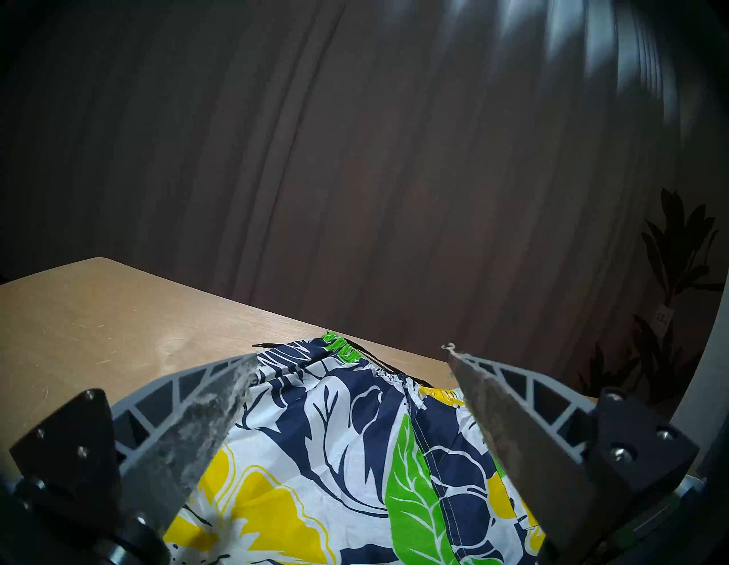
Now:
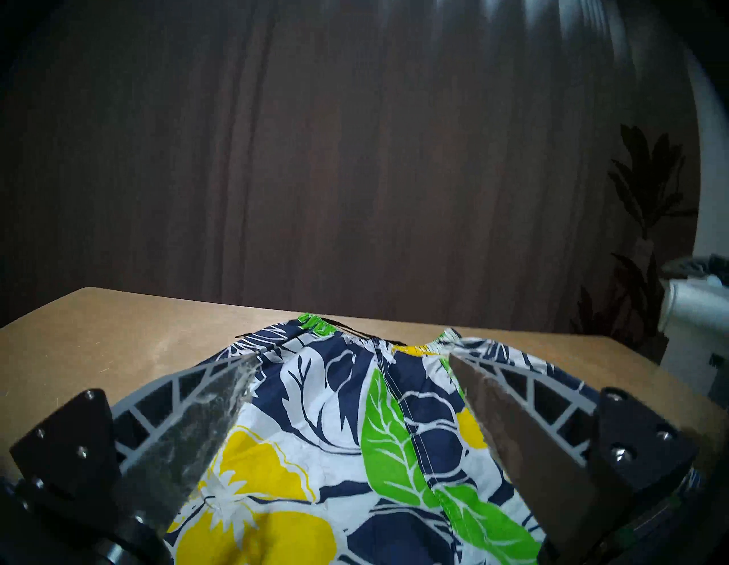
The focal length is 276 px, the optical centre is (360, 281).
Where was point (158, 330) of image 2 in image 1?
[170, 322]
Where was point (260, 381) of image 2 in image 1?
[280, 409]
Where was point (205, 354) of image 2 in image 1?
[215, 358]
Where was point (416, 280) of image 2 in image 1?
[433, 307]
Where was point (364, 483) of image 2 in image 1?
[388, 549]
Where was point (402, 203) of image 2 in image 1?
[433, 227]
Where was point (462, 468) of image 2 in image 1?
[488, 539]
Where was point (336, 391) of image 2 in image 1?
[361, 433]
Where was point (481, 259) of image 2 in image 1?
[503, 297]
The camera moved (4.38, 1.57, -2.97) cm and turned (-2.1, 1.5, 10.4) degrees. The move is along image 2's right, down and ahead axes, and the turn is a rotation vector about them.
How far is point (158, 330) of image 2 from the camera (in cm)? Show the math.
Match in image 1: (170, 322)
Lens distortion: too large to triangulate
Estimated depth ≈ 35.0 cm
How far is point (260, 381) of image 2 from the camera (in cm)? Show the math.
Match in image 1: (280, 409)
Lens distortion: small
Without the rotation = (280, 409) rotated by (2.1, -1.5, -10.4) degrees = (297, 411)
Disparity in x = 297 - 260 = 37 px
Pixels from centre = 297 - 360 = -63 px
Depth = (focal length × move right - pixels from centre × move ahead) / disparity = (276 × 4.38 - (-63) × (-2.97)) / 37 = (1208.88 - 187.11) / 37 = 1021.77 / 37 = 27.6 cm
